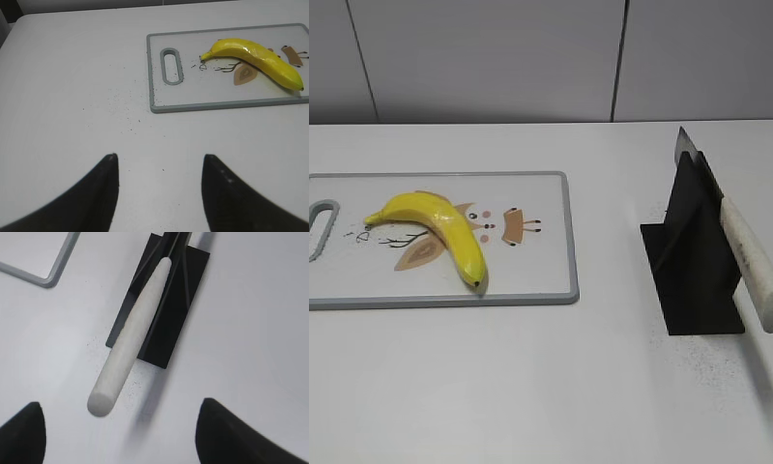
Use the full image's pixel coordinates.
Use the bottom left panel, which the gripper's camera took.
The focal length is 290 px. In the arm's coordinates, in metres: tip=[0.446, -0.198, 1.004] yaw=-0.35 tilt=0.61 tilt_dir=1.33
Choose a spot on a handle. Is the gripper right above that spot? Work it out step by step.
Handle: at (129, 344)
Where the gripper would land: (133, 418)
Error right in the image ≈ 0.001 m
Error up in the image ≈ 0.053 m
Image right, in the arm's axes = (cos(yaw), sin(yaw)) = (cos(-0.35), sin(-0.35)) = (0.939, -0.343)
Image up, in the arm's axes = (-sin(yaw), cos(yaw)) = (0.343, 0.939)
Move = error right × image right + error up × image up = 0.001 × (0.939, -0.343) + 0.053 × (0.343, 0.939) = (0.019, 0.049) m
Goal = tip + move = (0.446, -0.198) + (0.019, 0.049) = (0.465, -0.149) m
Length of the move = √(0.019² + 0.049²) = 0.053 m
Lined up (within 0.02 m)? 0.053 ≥ 0.02, so no
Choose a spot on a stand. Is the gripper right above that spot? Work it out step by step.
Stand: at (180, 308)
Where the gripper would land: (133, 418)
Error right in the image ≈ 0.058 m
Error up in the image ≈ 0.129 m
Image right, in the arm's axes = (cos(yaw), sin(yaw)) = (cos(-0.35), sin(-0.35)) = (0.939, -0.343)
Image up, in the arm's axes = (-sin(yaw), cos(yaw)) = (0.343, 0.939)
Move = error right × image right + error up × image up = 0.058 × (0.939, -0.343) + 0.129 × (0.343, 0.939) = (0.099, 0.101) m
Goal = tip + move = (0.446, -0.198) + (0.099, 0.101) = (0.545, -0.097) m
Length of the move = √(0.099² + 0.101²) = 0.141 m
Lined up (within 0.02 m)? 0.141 ≥ 0.02, so no
